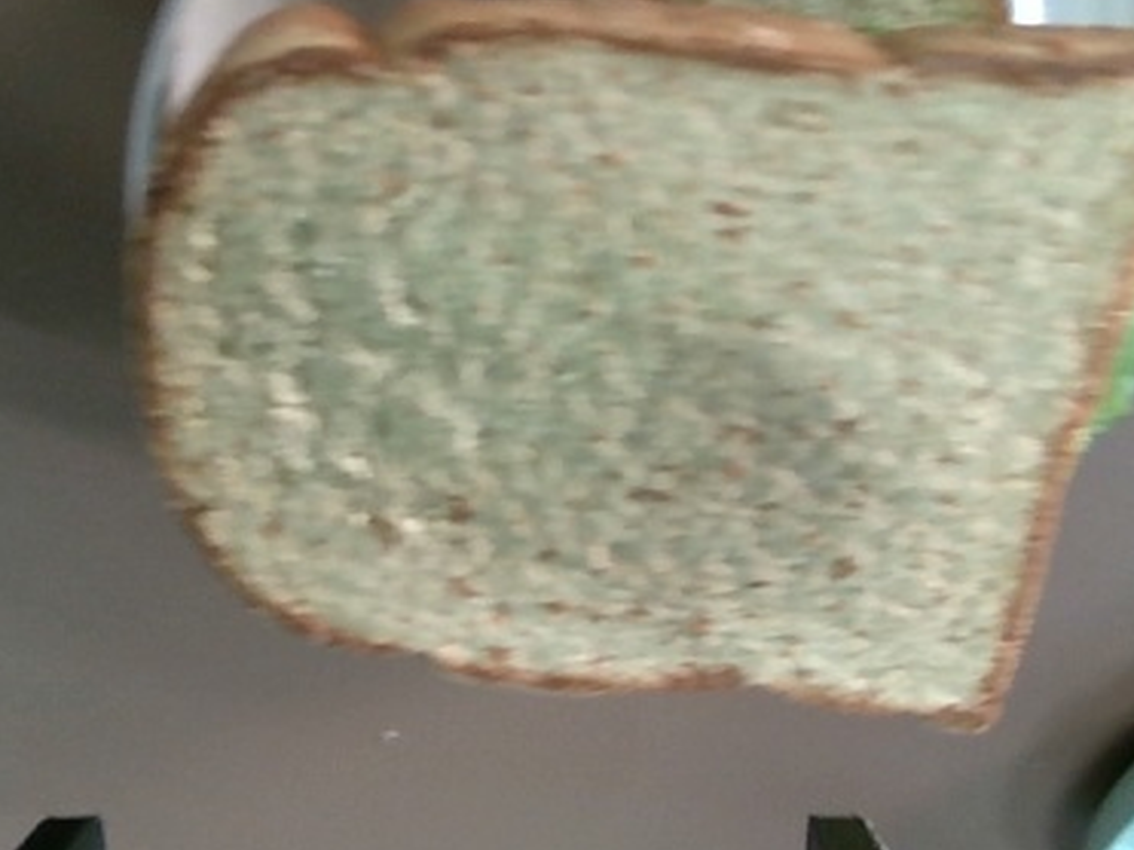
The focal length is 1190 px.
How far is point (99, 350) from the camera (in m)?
0.231
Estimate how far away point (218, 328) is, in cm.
14.5
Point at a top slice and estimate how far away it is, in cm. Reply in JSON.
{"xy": [664, 371], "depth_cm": 14.8}
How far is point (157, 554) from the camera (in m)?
0.271
